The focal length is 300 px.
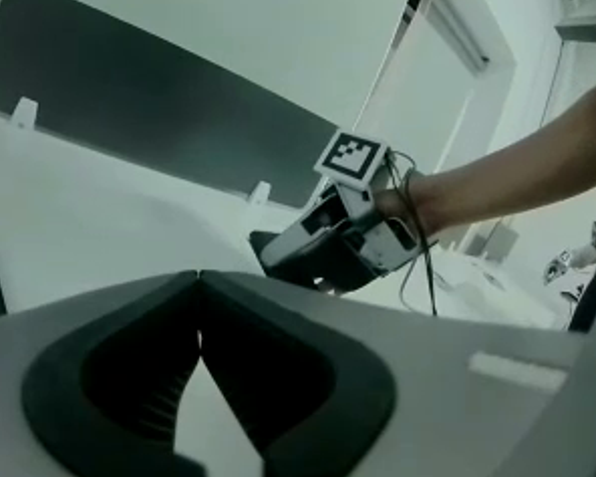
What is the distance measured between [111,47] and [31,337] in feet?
1.667

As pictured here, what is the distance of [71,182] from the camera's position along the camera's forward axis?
340 millimetres

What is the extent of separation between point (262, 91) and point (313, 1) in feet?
1.262

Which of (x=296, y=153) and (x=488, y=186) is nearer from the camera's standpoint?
(x=488, y=186)

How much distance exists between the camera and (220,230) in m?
0.502

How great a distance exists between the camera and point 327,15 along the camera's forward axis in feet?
2.388

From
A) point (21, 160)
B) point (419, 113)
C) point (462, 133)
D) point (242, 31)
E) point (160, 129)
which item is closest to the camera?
point (21, 160)

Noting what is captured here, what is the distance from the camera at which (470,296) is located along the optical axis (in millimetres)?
932

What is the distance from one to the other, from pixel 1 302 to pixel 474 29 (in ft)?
6.034

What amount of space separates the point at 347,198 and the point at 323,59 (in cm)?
67.0

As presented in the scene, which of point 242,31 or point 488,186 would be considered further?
point 242,31

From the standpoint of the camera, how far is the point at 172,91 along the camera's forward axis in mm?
467

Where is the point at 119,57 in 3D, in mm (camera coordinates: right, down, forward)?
(-289, -290, 379)

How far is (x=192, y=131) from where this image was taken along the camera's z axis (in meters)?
0.536

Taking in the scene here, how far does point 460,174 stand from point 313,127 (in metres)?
0.428

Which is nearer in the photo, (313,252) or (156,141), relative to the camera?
(313,252)

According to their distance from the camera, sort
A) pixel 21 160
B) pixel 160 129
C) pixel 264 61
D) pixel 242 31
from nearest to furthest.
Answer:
pixel 21 160, pixel 160 129, pixel 242 31, pixel 264 61

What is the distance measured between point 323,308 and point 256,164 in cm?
60.6

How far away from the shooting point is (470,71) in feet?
4.863

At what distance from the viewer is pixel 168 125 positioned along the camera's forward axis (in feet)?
1.650

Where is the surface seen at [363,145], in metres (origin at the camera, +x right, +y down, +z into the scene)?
(0.075, -0.098, 0.334)

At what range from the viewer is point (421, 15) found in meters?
1.034

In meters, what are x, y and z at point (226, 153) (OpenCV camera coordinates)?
(-0.146, -0.173, 0.608)
